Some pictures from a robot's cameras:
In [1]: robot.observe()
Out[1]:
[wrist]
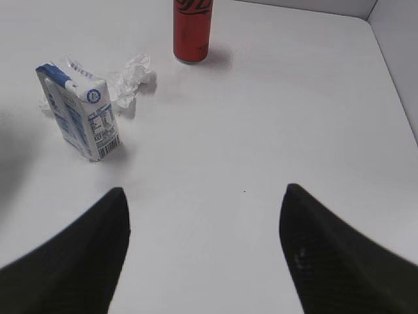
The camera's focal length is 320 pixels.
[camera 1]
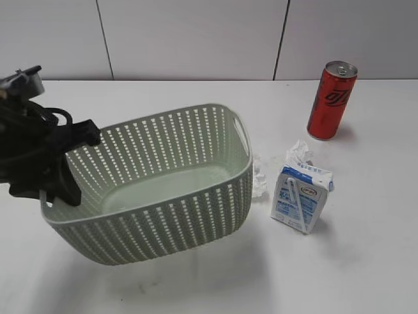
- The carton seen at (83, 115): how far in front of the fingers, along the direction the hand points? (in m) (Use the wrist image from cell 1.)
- about 0.197 m
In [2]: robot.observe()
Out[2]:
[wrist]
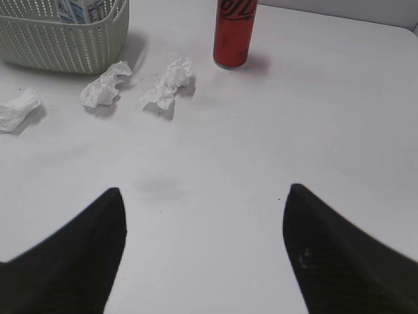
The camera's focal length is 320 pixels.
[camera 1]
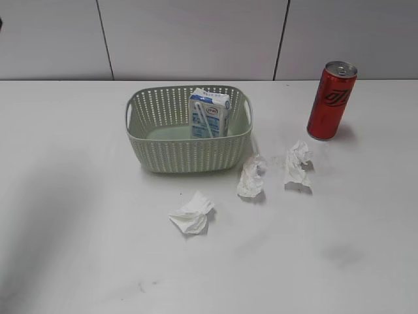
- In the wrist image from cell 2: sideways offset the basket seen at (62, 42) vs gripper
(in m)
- left: 0.176 m
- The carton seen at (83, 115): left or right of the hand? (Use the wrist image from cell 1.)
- left
